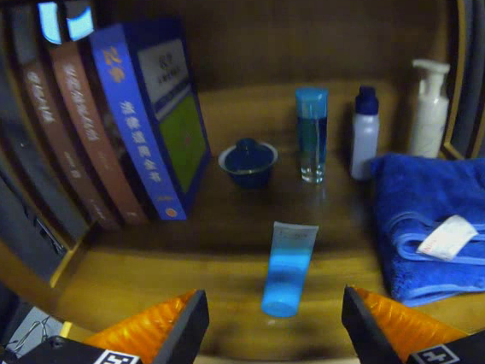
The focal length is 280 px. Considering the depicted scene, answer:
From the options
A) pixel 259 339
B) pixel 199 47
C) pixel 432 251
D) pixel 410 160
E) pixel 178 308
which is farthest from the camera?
pixel 199 47

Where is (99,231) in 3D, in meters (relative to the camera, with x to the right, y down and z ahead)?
(-0.195, 0.074, 0.338)

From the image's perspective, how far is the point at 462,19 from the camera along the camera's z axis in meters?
0.228

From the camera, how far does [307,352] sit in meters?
0.178

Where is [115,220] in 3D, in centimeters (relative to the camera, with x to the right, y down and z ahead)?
(-16.6, 5.7, 33.4)

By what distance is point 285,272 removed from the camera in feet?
0.729

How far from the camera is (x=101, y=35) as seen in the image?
199mm

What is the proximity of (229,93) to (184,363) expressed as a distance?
38.7cm

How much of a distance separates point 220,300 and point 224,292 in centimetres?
1.2

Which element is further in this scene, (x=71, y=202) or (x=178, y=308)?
(x=71, y=202)

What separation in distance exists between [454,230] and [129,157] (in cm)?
33.0

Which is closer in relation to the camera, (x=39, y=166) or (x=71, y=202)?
(x=39, y=166)

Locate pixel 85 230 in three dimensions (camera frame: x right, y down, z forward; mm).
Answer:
(-208, 71, 322)

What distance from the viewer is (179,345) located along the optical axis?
0.294 ft

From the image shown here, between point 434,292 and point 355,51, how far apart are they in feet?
1.154

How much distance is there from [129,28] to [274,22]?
20.3cm

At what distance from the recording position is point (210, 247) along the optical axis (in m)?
0.296

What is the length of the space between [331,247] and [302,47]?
11.72 inches

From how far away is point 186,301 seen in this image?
4.87 inches

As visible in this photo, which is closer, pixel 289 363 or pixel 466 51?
pixel 289 363

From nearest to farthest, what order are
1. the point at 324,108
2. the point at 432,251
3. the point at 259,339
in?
1. the point at 432,251
2. the point at 259,339
3. the point at 324,108

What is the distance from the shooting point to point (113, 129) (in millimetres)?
275

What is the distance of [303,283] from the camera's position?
0.218 metres
